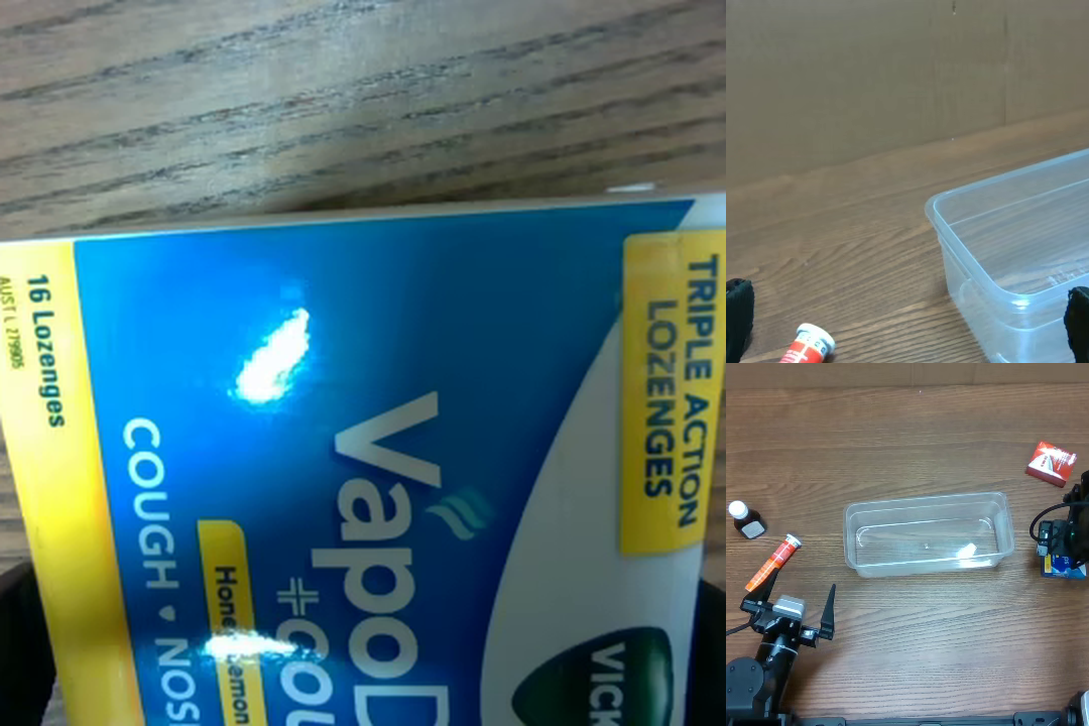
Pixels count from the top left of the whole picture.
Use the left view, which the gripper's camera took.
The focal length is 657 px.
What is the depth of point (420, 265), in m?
0.061
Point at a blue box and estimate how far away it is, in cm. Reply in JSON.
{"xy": [345, 426], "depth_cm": 6.6}
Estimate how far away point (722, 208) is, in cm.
5.7
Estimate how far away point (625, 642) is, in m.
0.069
